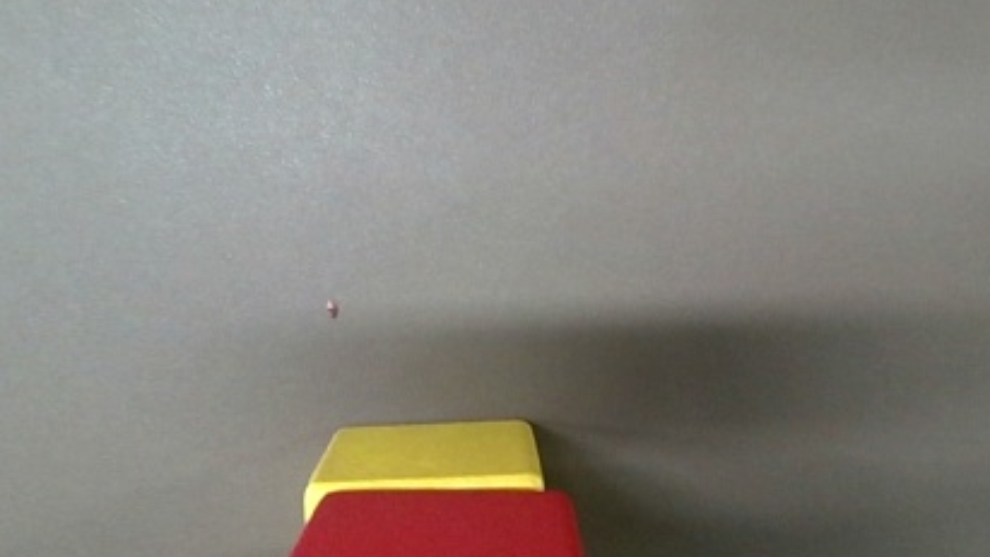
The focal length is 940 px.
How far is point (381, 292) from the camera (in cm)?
23.5
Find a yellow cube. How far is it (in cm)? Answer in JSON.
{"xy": [473, 454], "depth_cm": 21.1}
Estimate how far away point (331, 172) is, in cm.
23.2
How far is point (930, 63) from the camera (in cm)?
23.3
